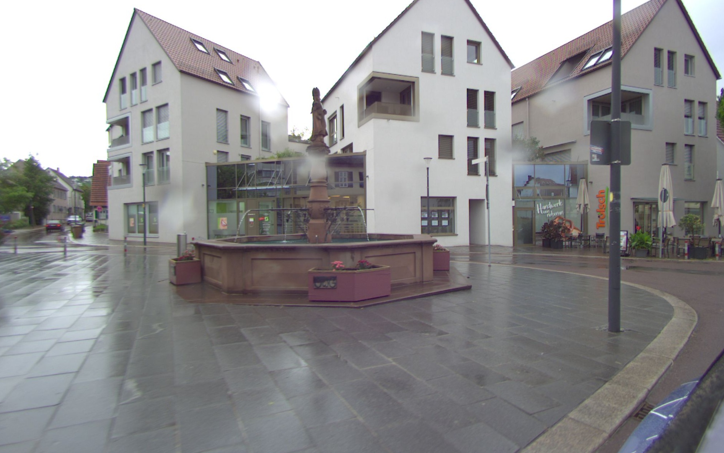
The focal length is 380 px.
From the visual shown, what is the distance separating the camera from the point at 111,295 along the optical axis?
7.06 meters

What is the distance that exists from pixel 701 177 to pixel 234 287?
1249 inches

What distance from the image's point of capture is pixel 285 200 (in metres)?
24.8

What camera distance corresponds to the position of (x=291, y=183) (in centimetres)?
2398

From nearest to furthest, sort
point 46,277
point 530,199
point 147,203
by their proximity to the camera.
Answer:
point 46,277, point 530,199, point 147,203

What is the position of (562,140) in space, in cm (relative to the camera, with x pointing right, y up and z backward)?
(1429, 586, -2717)

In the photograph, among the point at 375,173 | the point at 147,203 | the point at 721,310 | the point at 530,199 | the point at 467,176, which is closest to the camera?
the point at 721,310

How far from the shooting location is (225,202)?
28.5m

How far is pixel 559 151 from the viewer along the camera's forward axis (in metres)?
27.8

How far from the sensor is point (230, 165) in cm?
2542

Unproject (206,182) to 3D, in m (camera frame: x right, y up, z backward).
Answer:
(-10.71, 2.93, -25.98)

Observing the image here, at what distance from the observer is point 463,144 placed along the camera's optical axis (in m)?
23.4

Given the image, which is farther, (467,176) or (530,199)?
(530,199)

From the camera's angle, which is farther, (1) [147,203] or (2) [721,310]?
(1) [147,203]

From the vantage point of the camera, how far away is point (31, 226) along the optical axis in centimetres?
5952

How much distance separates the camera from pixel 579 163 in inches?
993

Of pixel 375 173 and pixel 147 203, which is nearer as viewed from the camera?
pixel 375 173

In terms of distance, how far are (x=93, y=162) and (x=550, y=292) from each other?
61.5m

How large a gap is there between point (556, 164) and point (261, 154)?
21.4 metres

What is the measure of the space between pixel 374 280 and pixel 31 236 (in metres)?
78.9

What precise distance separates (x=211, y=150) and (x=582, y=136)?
83.2 feet

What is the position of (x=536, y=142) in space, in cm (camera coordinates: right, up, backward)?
(1176, 544, -2569)

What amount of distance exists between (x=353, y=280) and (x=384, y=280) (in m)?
0.64
